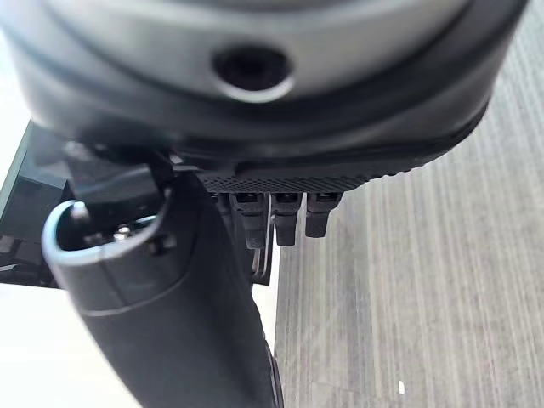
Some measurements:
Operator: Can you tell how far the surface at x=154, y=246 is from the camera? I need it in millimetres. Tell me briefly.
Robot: About 54 millimetres from the camera.
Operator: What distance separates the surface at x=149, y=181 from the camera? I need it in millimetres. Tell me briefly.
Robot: Around 55 millimetres.
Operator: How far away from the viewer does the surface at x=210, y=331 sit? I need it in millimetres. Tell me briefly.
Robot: Its depth is about 66 millimetres.
